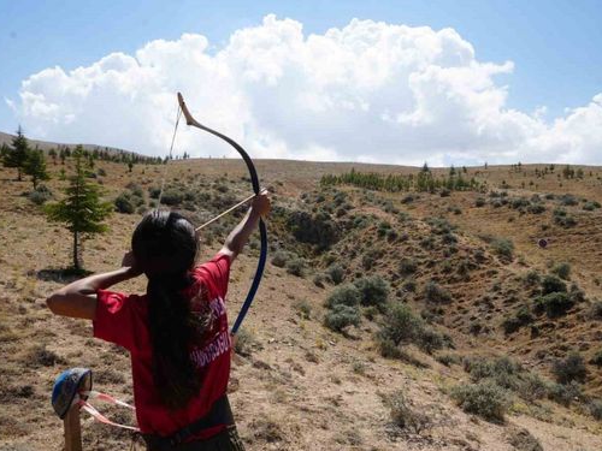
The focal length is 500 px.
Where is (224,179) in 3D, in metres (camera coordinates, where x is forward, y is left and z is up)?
(46.10, 6.96, 4.17)

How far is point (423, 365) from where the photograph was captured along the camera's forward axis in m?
15.3

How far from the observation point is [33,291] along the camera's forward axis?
13.3 meters

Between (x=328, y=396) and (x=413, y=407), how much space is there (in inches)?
63.3

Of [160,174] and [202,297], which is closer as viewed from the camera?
[202,297]

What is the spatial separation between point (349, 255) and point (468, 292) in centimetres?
985

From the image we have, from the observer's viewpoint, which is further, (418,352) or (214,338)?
(418,352)

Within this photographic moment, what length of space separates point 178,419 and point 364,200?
138 ft

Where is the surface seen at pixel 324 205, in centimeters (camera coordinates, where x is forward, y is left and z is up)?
(4265, -201, 174)

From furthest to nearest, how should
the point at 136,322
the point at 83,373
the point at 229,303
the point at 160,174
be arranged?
the point at 160,174 > the point at 229,303 > the point at 83,373 > the point at 136,322

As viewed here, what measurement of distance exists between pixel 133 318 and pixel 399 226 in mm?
33868

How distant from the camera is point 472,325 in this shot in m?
23.4

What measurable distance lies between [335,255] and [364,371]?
74.5 ft

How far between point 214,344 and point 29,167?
36.2 meters

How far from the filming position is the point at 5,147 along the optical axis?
45.9 meters

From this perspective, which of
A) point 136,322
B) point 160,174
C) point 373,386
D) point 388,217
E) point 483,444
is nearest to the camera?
point 136,322

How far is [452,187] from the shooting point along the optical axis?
159 ft

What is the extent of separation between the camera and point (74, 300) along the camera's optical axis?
198cm

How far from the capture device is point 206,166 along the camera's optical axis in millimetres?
66262

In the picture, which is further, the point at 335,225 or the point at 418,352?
the point at 335,225

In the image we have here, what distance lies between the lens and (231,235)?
2876 millimetres

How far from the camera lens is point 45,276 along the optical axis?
51.2 feet

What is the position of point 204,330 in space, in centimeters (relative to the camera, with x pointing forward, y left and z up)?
(207, 40, -43)
